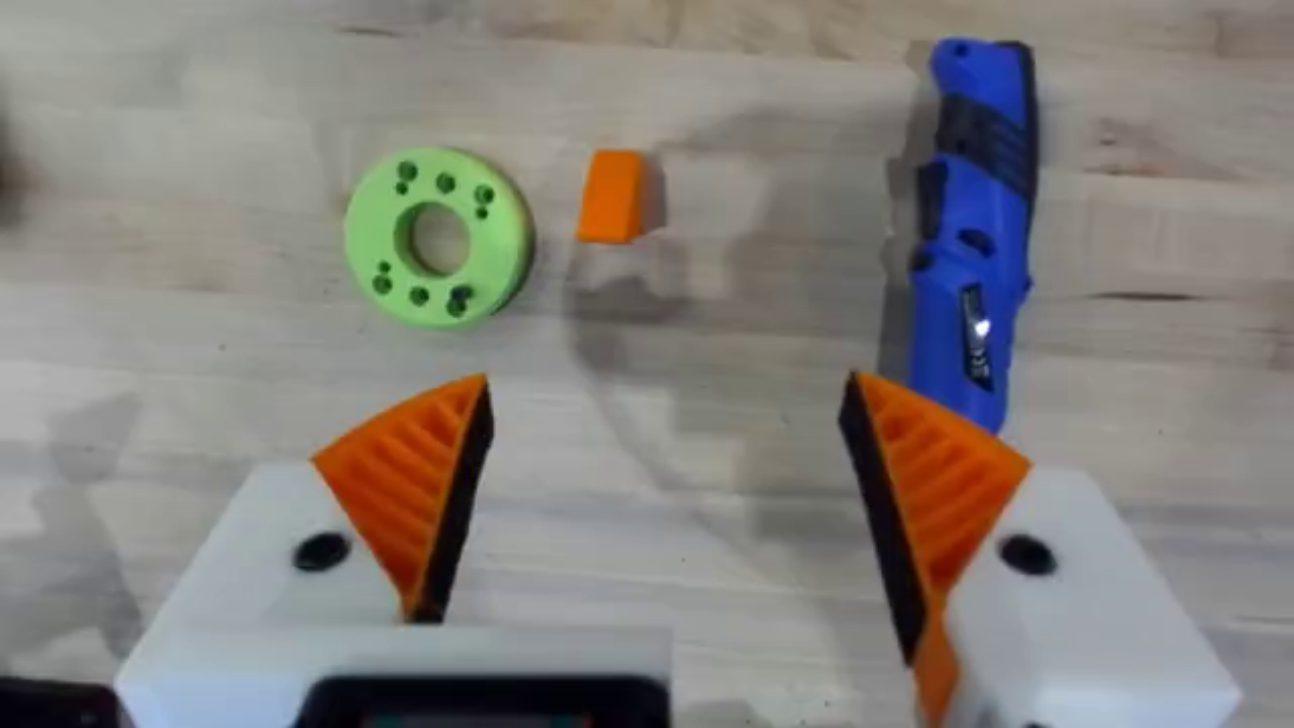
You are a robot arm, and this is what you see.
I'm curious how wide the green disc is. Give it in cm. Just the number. 9.0
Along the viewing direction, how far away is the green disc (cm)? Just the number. 35.5
